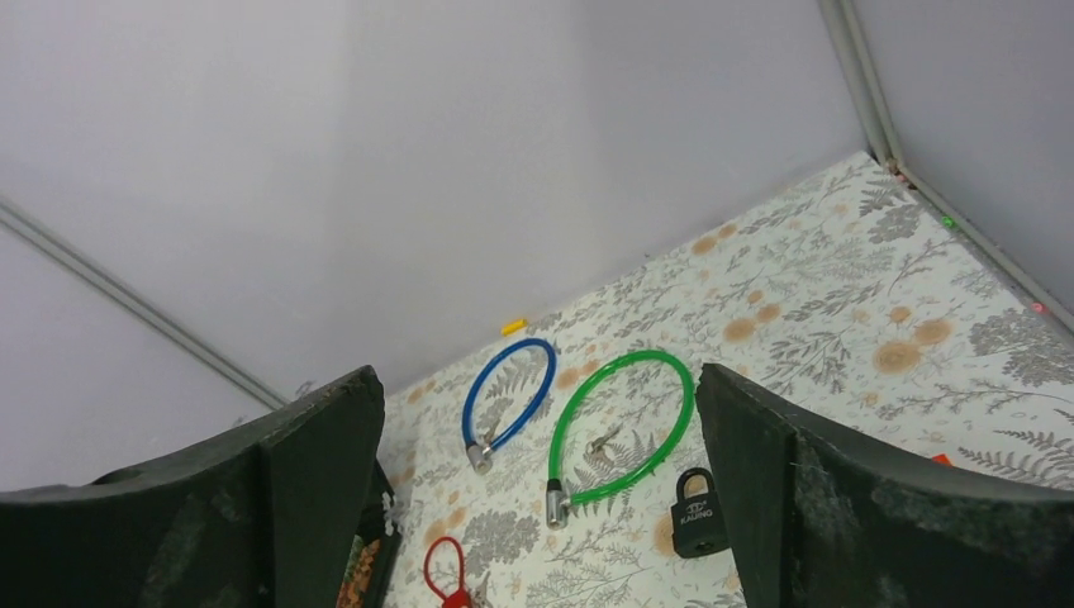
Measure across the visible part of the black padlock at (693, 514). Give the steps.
Physical size ~ 8.5 cm
Edge pixels: (683, 474), (704, 556)
Size in the image = sqrt((704 - 683)**2 + (556 - 474)**2) = 85 px
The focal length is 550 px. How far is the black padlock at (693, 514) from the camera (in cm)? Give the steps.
Distance from the camera = focal length * physical size / size in the image = 550 * 8.5 / 85 = 55.0 cm
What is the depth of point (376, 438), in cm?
14.2
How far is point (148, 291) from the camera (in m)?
1.008
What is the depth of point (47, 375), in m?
0.865
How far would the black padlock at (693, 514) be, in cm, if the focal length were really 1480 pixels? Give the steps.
Distance from the camera = focal length * physical size / size in the image = 1480 * 8.5 / 85 = 148.0 cm
